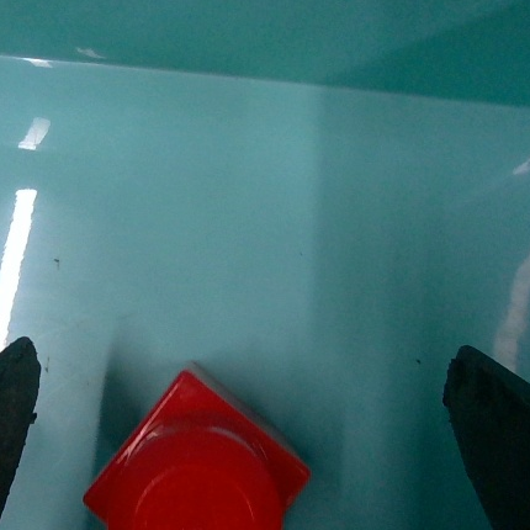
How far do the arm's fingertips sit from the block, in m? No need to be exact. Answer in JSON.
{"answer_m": 0.03}
